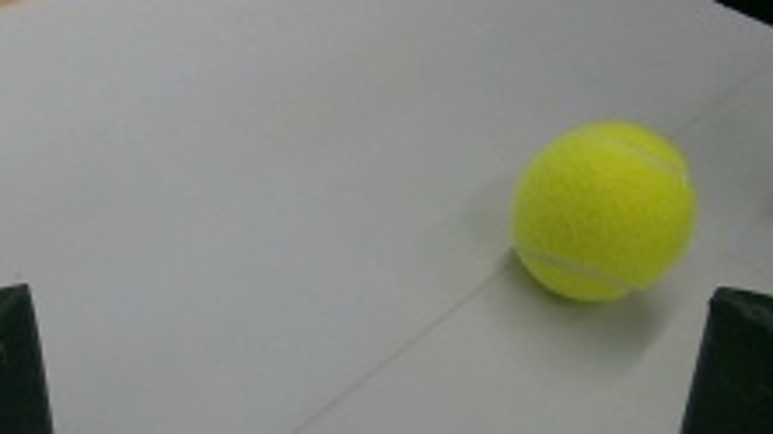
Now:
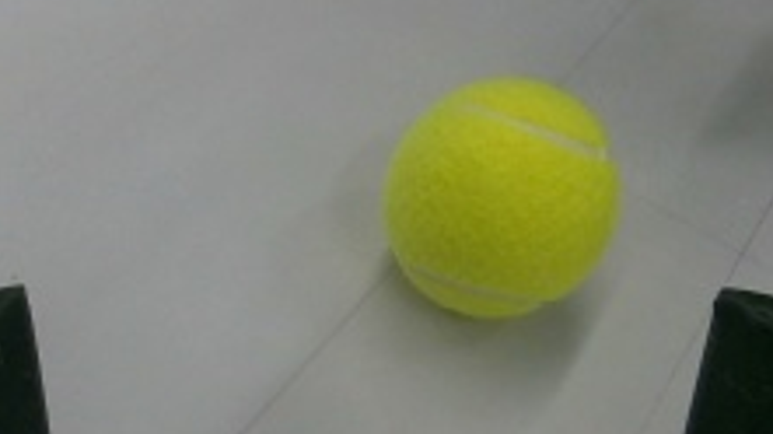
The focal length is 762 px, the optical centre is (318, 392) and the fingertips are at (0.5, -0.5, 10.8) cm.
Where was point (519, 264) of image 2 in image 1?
[617, 247]
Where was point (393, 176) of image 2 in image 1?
[523, 184]
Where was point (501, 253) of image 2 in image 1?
[605, 238]
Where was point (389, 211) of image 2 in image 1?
[517, 210]
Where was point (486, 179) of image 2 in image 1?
[598, 182]
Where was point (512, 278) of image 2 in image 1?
[611, 258]
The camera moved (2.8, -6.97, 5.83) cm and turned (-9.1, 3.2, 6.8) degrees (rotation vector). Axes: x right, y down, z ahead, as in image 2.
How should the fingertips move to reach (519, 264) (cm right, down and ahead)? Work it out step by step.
In image 1: (617, 247)
Lens distortion: small
With the camera's turn undone = (617, 247) rotated by (9.1, -3.2, -6.8) degrees = (555, 88)
Parallax in y = 88 - 264 = -176 px
Pixels from centre = 88 - 392 = -304 px
Depth = (focal length · move down - pixels from centre · move ahead) / parallax = (762 · (-6.97) - (-304) · 5.83) / (-176) = (-5311.14 - (-1772.32)) / (-176) = -3538.82 / (-176) = 20.1 cm
Right of the camera = (x - centre x) · depth / focal length = (519 - 318) · 20.1 / 762 = 5.3 cm
Down from the camera = (y - centre y) · depth / focal length = (264 - 392) · 20.1 / 762 = -3.4 cm
From the fingertips = (right, down, depth) - fingertips = (5.3, -3.4, 20.1) - (0.5, -0.5, 10.8) = (4.8, -2.9, 9.3) cm
Between the fingers? no
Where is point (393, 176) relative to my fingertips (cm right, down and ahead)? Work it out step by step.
In image 1: (523, 184)
Lens distortion: small
With the camera's turn undone = (523, 184) rotated by (9.1, -3.2, -6.8) degrees = (454, 29)
Parallax in y = 29 - 176 = -147 px
Pixels from centre = 29 - 392 = -363 px
Depth = (focal length · move down - pixels from centre · move ahead) / parallax = (762 · (-6.97) - (-363) · 5.83) / (-147) = (-5311.14 - (-2116.29)) / (-147) = -3194.85 / (-147) = 21.7 cm
Right of the camera = (x - centre x) · depth / focal length = (393 - 318) · 21.7 / 762 = 2.1 cm
Down from the camera = (y - centre y) · depth / focal length = (176 - 392) · 21.7 / 762 = -6.2 cm
From the fingertips = (right, down, depth) - fingertips = (2.1, -6.2, 21.7) - (0.5, -0.5, 10.8) = (1.6, -5.7, 10.9) cm
Between the fingers? no
